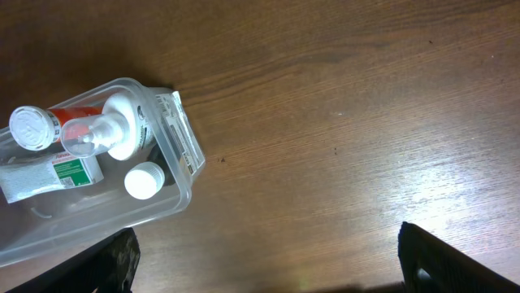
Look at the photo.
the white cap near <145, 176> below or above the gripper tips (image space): Above.
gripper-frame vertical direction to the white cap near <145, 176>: Down.
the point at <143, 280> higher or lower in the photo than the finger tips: Lower.
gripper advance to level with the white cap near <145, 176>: 5 inches.
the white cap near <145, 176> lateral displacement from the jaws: Left by 4 inches.
